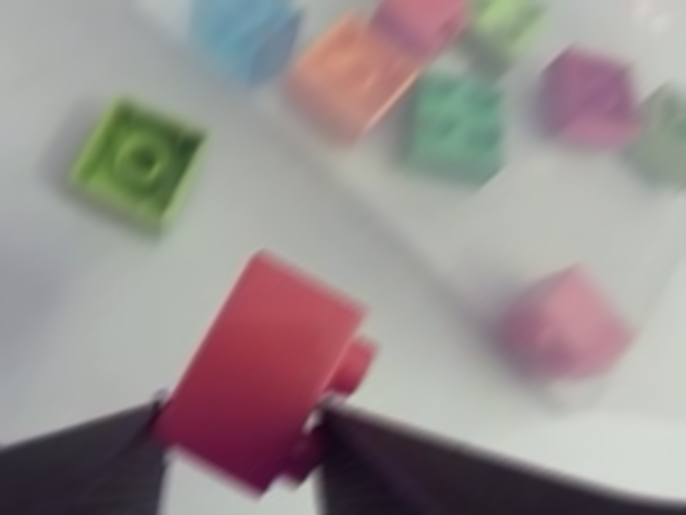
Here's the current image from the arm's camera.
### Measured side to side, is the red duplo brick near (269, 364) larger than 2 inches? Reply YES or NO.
NO

